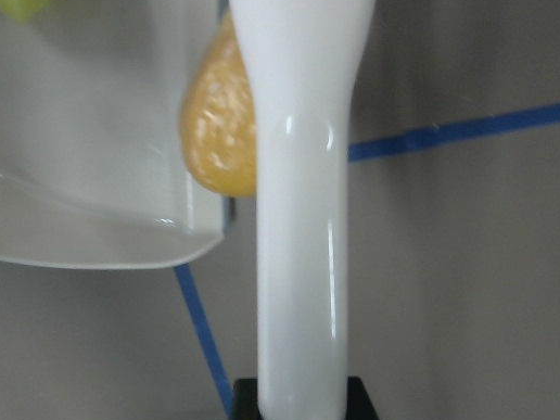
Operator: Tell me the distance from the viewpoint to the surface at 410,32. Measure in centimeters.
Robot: The surface at 410,32 sits about 23.7cm away.
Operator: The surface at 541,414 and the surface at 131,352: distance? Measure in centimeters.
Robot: ~27.6cm
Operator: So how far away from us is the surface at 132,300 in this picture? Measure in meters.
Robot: 0.315m.
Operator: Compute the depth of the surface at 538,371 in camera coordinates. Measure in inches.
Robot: Approximately 12.5in.
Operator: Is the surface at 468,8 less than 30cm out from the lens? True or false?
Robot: true
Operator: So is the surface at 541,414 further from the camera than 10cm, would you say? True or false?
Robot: true
